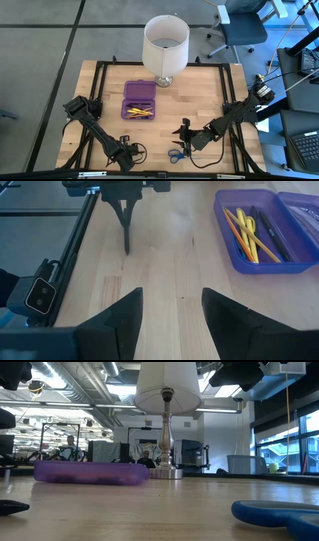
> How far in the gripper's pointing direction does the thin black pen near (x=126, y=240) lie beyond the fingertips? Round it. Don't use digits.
twenty-three centimetres
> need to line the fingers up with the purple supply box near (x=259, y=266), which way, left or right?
right
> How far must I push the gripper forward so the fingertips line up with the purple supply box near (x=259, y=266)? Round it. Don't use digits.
fifteen centimetres
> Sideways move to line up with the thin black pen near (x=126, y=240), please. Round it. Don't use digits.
left eight centimetres
